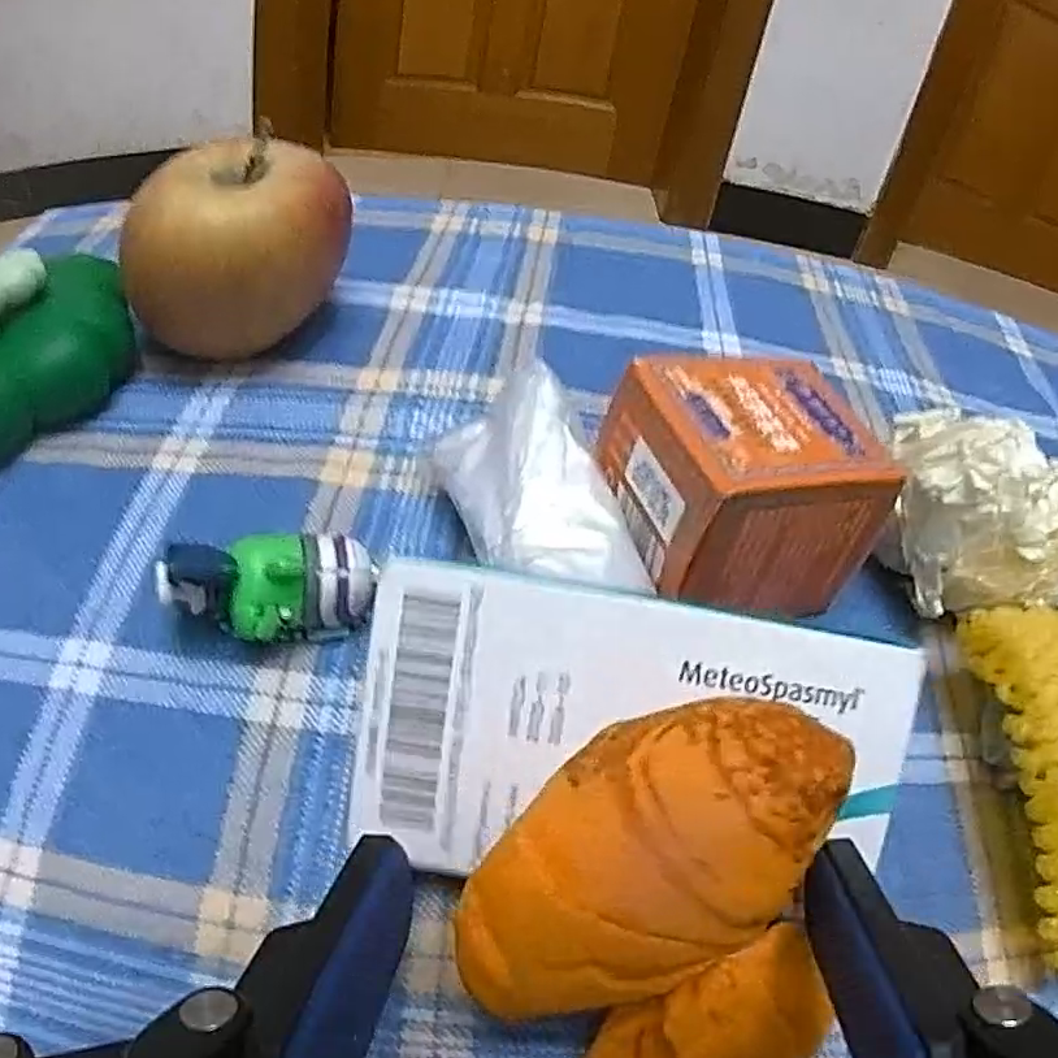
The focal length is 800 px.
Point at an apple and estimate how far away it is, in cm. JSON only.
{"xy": [238, 243], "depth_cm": 16.9}
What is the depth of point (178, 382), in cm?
19.5
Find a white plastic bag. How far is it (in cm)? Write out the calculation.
Location: (537, 490)
Endpoints: (467, 534), (600, 472)
Apparent span = sqrt((600 - 467)^2 + (534 - 472)^2) = 147 px
Real span: about 3.0 cm
Depth = focal length * real span / apparent span = 800 * 3.0 / 147 = 16.3 cm
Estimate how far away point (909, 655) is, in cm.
12.4
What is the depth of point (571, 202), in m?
1.516
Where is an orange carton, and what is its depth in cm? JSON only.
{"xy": [745, 477], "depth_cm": 14.1}
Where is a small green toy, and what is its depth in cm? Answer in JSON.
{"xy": [270, 588], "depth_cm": 14.0}
